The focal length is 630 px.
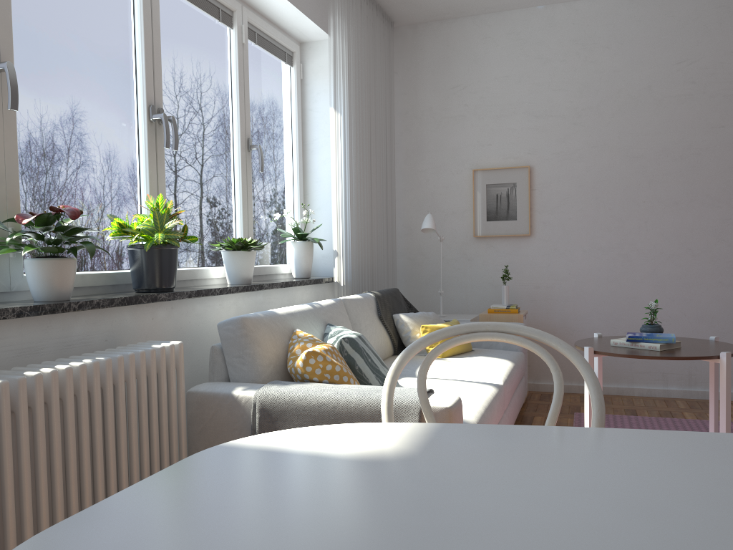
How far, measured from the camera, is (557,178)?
4.77 metres

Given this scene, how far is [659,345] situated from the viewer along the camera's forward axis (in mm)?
2408

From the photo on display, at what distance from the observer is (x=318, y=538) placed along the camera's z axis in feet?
2.07

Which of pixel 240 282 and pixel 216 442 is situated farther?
pixel 240 282

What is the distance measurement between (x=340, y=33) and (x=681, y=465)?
142 inches

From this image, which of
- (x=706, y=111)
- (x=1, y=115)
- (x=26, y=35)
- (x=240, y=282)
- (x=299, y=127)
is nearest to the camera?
(x=1, y=115)

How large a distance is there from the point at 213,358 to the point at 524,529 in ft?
6.23

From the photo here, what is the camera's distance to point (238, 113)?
3365mm

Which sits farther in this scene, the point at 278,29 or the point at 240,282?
the point at 278,29

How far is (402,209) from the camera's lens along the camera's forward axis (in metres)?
5.18

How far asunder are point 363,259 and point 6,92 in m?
2.60

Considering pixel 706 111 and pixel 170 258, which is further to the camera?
pixel 706 111

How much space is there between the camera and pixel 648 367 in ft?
15.2

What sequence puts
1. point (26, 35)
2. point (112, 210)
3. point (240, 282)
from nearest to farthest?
point (26, 35), point (112, 210), point (240, 282)

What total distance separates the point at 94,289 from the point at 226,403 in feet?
2.27

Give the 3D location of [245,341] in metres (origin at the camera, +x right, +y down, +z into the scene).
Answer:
(-0.45, 0.21, 2.37)

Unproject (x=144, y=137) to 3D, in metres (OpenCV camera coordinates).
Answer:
(-0.93, -0.62, 2.66)

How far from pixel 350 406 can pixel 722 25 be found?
160 inches

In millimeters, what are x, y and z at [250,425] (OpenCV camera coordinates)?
(-397, 474, 2166)

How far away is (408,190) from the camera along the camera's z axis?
5.15m

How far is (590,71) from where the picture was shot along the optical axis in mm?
4660

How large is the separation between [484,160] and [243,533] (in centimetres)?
459

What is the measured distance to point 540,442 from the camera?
37.0 inches
